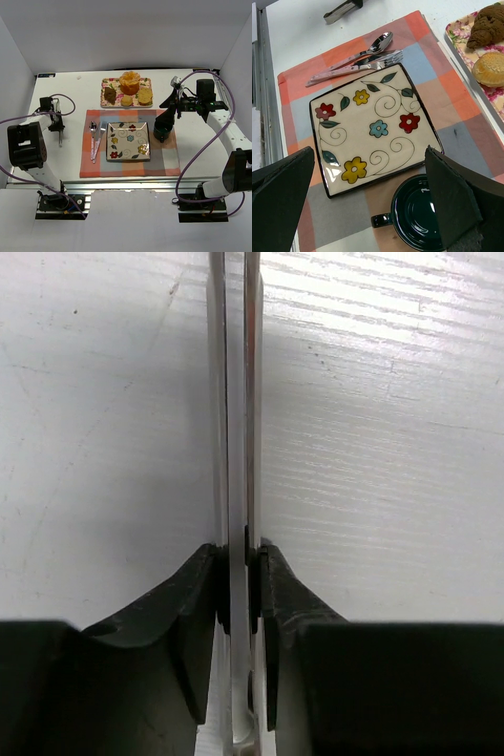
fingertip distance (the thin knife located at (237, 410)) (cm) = 5.1
